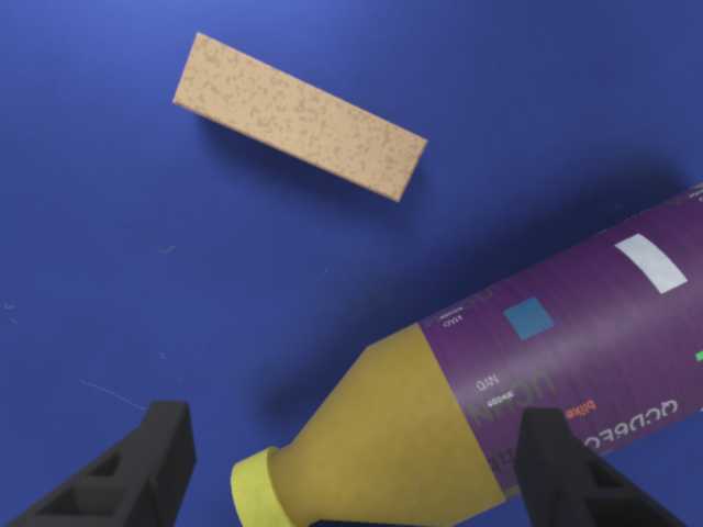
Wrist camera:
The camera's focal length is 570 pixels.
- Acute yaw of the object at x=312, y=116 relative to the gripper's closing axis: 24°
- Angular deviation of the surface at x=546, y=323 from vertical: 37°
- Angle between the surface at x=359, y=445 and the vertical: 42°
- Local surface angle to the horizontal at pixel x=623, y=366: 20°
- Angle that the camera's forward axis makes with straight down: 18°
